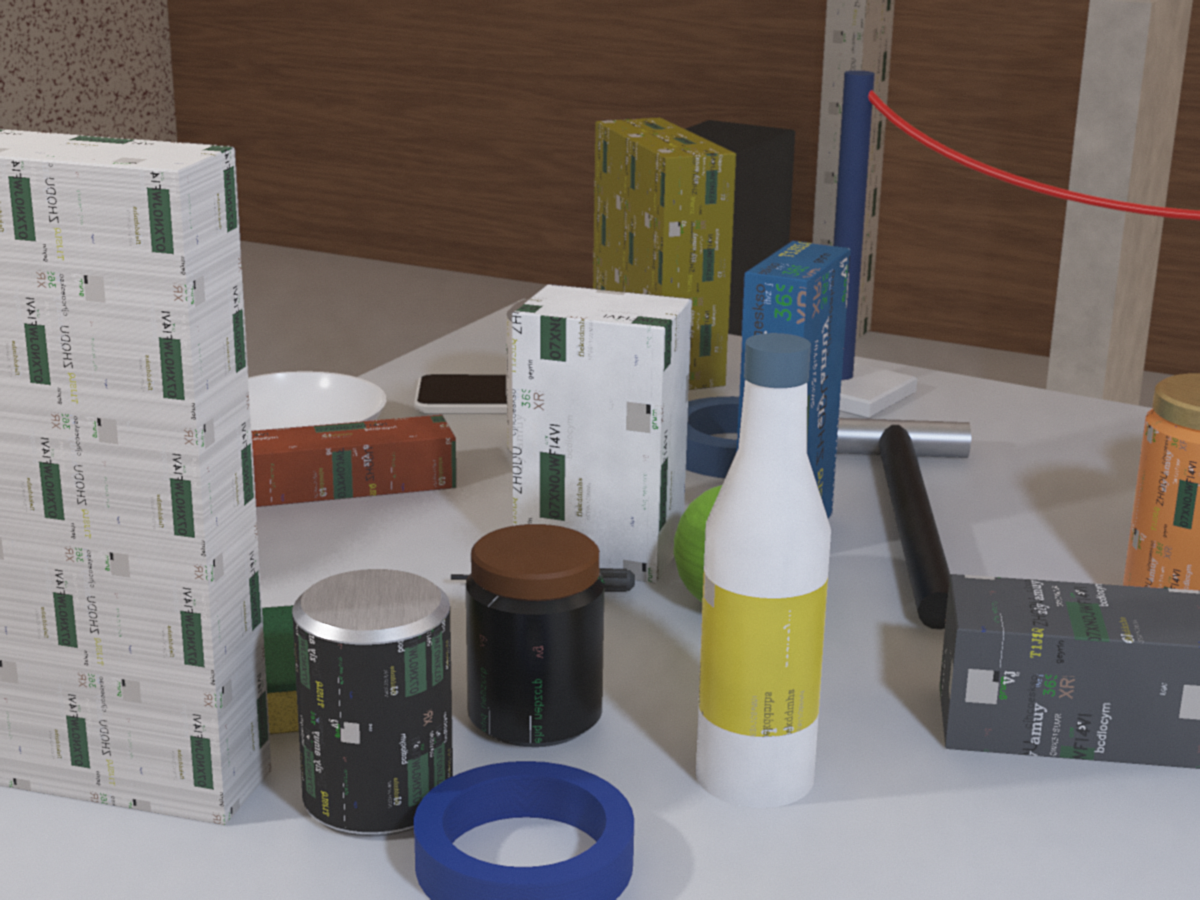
Which has the larger distance to the camera, the box @ (x=667, y=227) or the hammer @ (x=912, y=495)? Answer: the box
Find the distance between the surface at (x=679, y=610) and the camera. Answer in cm. Answer: 107.9 centimetres
Camera distance of the surface at (x=1037, y=180), in cm? Answer: 385.8 centimetres
Given the surface at (x=701, y=567) and the surface at (x=55, y=891), return the one closer to the camera. Answer: the surface at (x=55, y=891)
